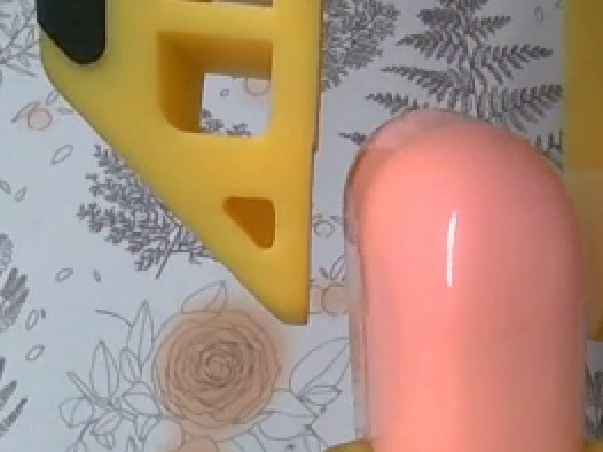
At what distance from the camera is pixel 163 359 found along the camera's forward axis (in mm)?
296

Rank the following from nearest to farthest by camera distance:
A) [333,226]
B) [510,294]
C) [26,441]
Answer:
1. [510,294]
2. [26,441]
3. [333,226]

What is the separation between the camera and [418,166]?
0.080 metres

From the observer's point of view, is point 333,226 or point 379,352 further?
point 333,226

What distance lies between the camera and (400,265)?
0.260 ft

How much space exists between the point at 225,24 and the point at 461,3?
0.272 meters

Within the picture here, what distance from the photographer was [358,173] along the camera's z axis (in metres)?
0.094

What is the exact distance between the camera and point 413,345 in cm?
7.9

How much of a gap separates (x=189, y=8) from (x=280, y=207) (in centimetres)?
2.1

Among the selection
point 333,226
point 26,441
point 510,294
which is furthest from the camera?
point 333,226

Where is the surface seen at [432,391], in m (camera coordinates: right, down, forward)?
(0.012, 0.014, 0.079)

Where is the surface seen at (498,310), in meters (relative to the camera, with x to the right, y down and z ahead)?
(0.017, 0.007, 0.076)

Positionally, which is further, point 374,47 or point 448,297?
point 374,47

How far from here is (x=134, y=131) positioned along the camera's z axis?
0.091 meters

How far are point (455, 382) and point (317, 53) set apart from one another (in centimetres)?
3.4

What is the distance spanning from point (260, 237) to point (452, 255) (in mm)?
25

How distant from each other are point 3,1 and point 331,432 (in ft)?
0.599

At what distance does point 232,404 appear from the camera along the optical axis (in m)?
0.294

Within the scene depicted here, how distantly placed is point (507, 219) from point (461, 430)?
0.062 ft

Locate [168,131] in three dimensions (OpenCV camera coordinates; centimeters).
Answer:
(-1.3, -0.9, 9.1)

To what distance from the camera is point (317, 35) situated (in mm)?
87

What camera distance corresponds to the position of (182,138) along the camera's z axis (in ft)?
0.299

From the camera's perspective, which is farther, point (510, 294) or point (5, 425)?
point (5, 425)
